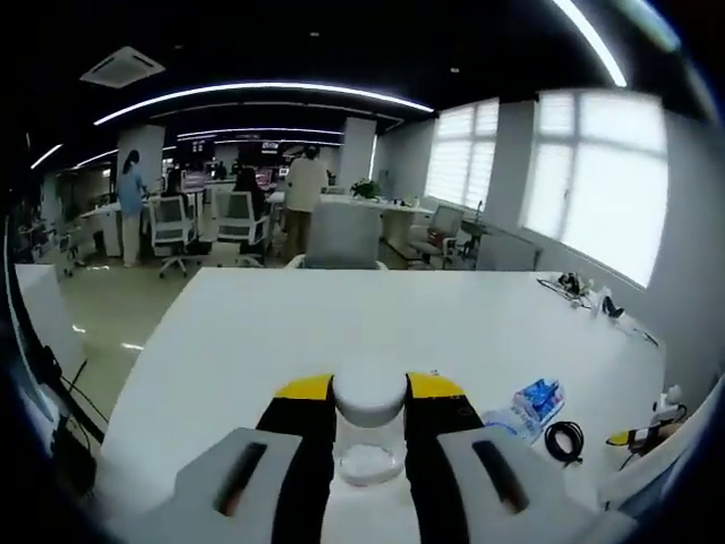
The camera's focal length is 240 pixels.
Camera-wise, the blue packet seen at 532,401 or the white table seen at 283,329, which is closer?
The nearer one is the blue packet.
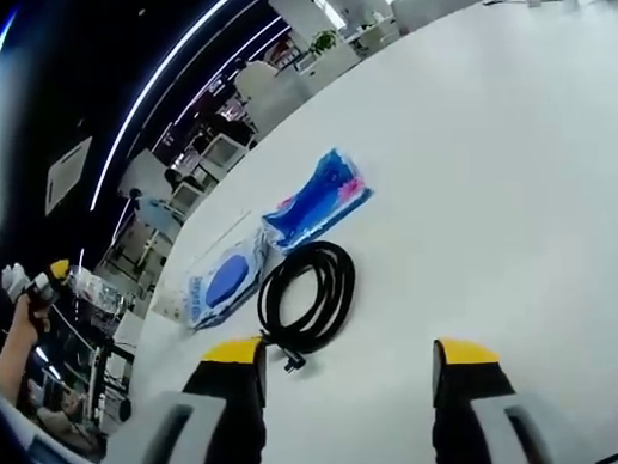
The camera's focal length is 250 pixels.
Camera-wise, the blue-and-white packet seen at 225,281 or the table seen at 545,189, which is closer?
The nearer one is the table.
